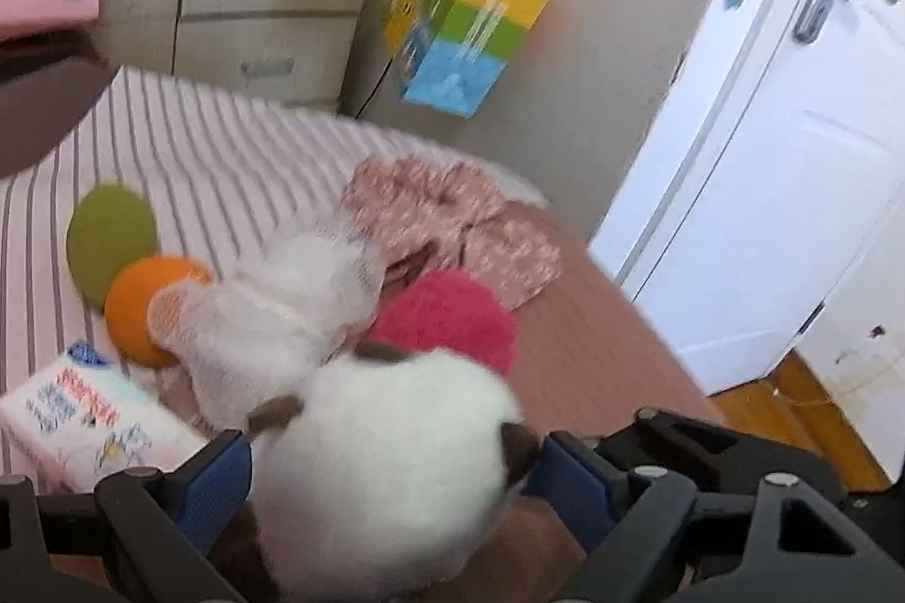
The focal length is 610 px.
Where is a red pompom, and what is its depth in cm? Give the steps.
Pixel: (445, 309)
Opposite edges: (391, 300), (516, 331)
Size in the image = sqrt((516 - 391)^2 + (331 - 300)^2) = 129 px
True size ≈ 5.1 cm
Distance from the camera = focal length * true size / size in the image = 610 * 5.1 / 129 = 24.1 cm
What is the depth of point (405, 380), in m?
0.15
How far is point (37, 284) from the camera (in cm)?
23.1
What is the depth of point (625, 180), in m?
0.62
